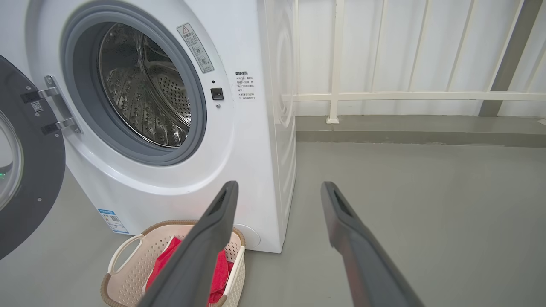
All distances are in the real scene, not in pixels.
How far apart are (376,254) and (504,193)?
1.132m

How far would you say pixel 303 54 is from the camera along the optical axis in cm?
121.3

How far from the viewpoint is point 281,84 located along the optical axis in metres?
0.510

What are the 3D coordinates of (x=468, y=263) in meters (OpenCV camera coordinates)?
(0.557, 0.262, 0.563)

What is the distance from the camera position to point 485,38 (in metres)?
0.994

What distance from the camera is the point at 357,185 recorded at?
910 mm

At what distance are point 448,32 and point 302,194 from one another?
1.122 metres

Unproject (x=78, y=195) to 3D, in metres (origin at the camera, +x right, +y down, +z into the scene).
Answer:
(-0.987, 0.124, 1.050)

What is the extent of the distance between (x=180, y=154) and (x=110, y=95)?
0.300 meters

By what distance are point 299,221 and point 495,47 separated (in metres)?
1.375

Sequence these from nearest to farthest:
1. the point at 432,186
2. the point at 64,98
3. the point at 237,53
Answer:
the point at 237,53 < the point at 64,98 < the point at 432,186

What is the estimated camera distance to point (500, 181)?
0.835 m

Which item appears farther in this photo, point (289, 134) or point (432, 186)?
point (432, 186)

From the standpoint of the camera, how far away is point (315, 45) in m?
1.174

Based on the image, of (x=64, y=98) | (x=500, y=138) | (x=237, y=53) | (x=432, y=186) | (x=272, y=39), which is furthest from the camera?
(x=500, y=138)

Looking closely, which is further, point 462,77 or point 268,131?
point 462,77

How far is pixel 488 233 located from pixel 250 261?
765 millimetres

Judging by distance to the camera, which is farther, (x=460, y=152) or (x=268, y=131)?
(x=460, y=152)

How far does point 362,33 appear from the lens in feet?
3.627

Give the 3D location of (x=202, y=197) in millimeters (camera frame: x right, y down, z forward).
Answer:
(-180, 70, 550)

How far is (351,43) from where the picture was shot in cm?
114.4

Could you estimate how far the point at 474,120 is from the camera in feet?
3.942

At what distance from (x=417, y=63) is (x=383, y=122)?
345 millimetres
